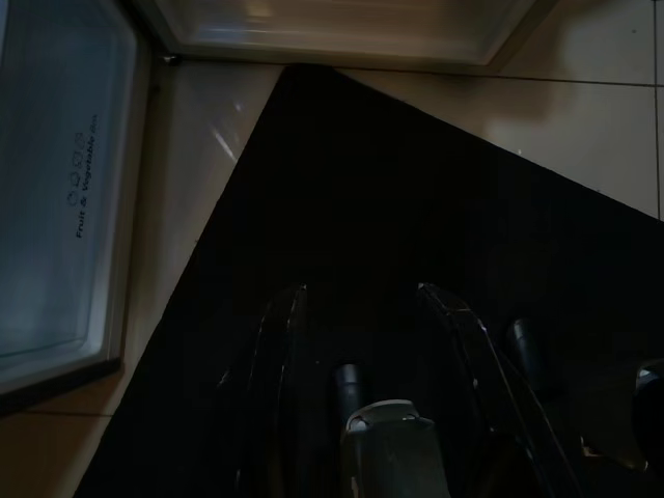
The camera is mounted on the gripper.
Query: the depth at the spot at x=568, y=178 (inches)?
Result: 25.8in.
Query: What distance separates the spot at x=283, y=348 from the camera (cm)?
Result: 7.7cm.
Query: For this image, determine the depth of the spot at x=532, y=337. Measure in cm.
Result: 61.1cm.
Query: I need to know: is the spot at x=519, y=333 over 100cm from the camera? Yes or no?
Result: No.
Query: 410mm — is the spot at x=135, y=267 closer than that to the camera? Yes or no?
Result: No.
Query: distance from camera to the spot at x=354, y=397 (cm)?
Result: 57.9cm.
